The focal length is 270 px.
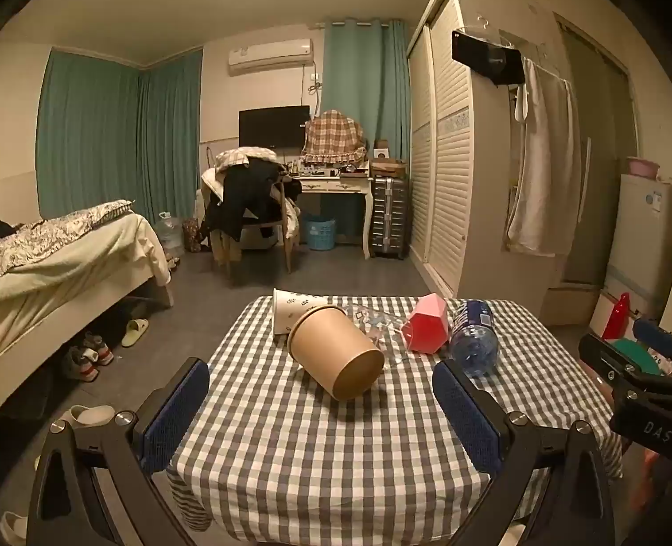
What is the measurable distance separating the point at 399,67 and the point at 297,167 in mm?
1446

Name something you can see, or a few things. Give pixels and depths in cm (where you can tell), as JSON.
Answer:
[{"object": "checkered table", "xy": [331, 445], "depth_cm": 22.2}, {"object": "brown paper cup", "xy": [336, 351], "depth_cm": 26.6}, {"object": "white patterned paper cup", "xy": [292, 310], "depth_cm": 37.4}, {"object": "clear plastic cup", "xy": [377, 326]}, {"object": "pink faceted cup", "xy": [427, 322], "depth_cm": 34.7}, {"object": "bed", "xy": [52, 264]}]

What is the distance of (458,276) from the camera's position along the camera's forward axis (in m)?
1.229

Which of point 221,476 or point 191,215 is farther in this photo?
point 191,215

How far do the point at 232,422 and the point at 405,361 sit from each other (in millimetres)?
230

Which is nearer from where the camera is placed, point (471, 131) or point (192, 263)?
point (471, 131)

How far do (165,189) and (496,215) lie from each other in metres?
3.301

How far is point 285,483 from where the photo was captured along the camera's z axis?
0.179 metres

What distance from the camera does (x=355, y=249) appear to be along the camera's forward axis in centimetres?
255.7

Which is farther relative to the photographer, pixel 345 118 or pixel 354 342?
pixel 345 118

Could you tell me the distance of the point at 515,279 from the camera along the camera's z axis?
1164 mm

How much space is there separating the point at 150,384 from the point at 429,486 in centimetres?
108.4

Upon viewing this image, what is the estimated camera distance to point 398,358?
35.0 centimetres

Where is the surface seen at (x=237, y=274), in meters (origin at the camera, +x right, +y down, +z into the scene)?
(-0.736, 0.007, 1.957)

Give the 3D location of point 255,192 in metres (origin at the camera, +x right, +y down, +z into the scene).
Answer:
(-0.441, -0.450, 1.421)

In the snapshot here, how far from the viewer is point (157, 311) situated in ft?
4.478

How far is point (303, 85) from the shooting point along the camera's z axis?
2.206 metres

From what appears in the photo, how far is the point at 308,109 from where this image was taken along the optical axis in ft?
7.401
